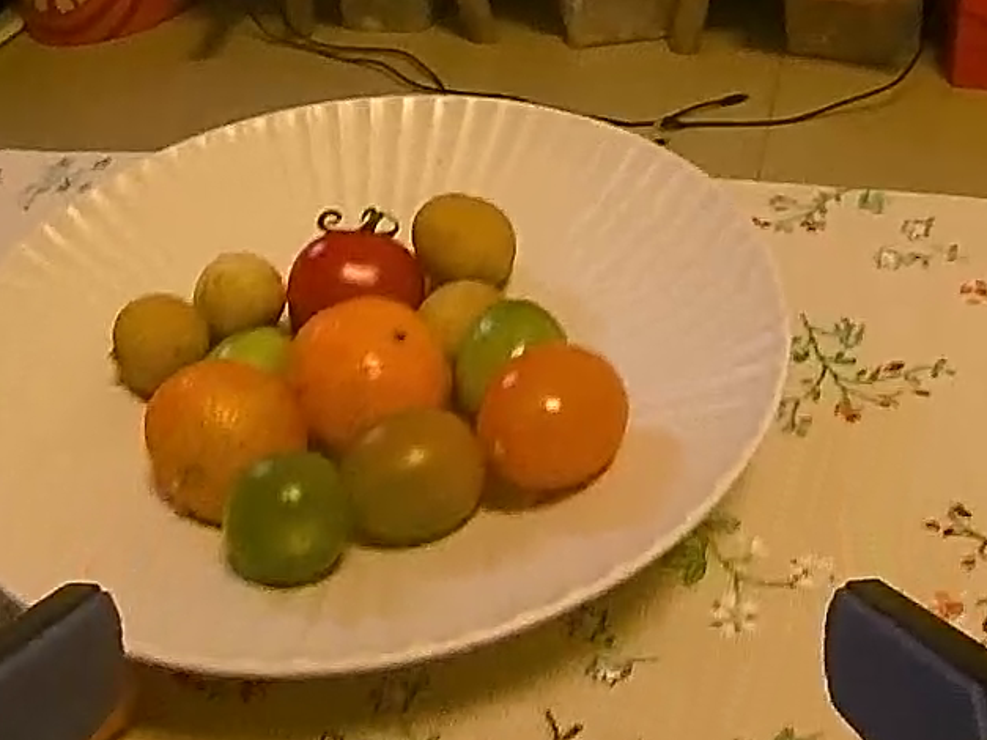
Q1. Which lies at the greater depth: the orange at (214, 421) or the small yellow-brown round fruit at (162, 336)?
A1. the small yellow-brown round fruit

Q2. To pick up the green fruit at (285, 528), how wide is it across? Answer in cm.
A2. 2.6 cm

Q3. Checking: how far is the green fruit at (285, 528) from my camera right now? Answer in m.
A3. 0.229 m

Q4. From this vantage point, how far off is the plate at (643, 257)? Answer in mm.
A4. 304 mm

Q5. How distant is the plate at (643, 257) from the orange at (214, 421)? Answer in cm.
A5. 12.1 cm

